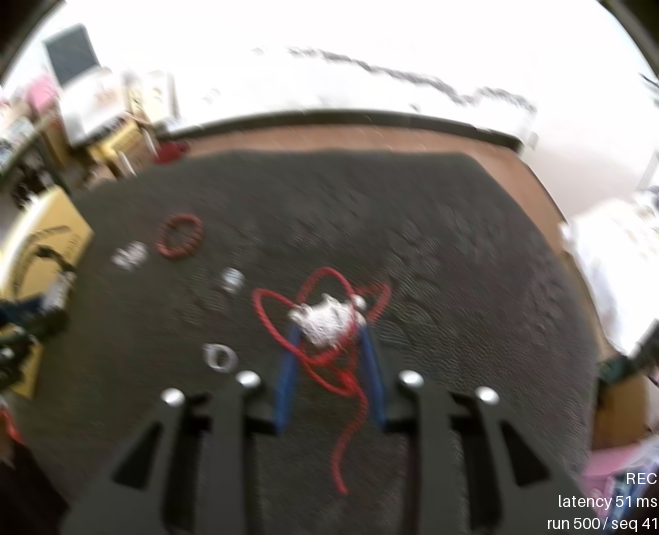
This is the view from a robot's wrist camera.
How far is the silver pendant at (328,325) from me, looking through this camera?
About 11.9 centimetres.
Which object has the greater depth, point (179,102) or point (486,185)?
Point (179,102) is deeper.
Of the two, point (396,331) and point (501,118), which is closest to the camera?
Point (396,331).
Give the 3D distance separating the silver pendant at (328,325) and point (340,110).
Roughly 147.3 centimetres in a straight line.
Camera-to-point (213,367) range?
17.0 centimetres.
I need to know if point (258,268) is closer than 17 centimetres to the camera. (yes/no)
No
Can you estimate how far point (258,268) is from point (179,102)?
170.5 centimetres or so.
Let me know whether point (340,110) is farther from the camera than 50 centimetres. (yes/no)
Yes
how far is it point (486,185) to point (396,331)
25.4 centimetres or so.
